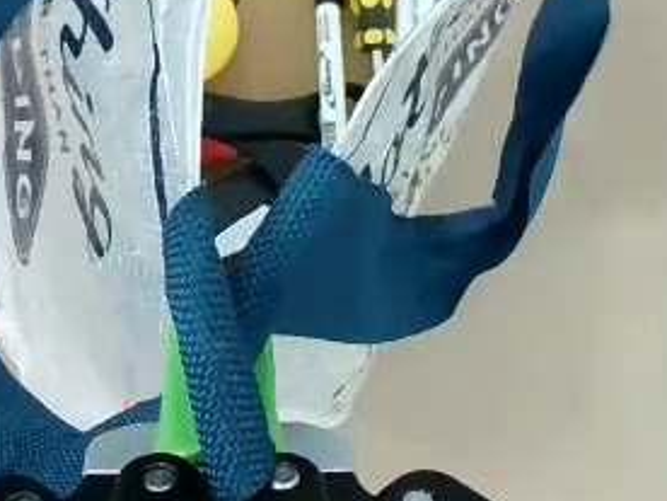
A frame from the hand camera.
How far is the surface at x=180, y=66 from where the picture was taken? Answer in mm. 133 millimeters
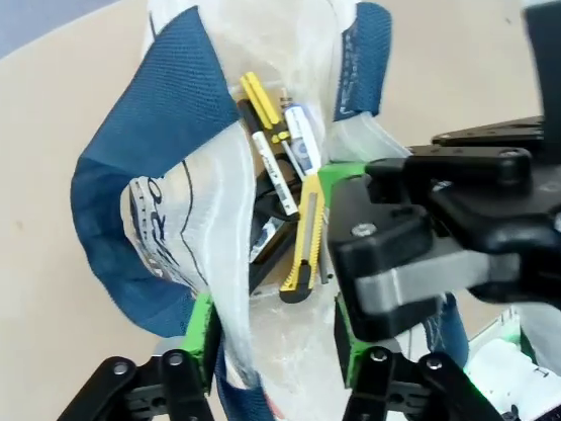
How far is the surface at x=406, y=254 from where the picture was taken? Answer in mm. 94 millimeters
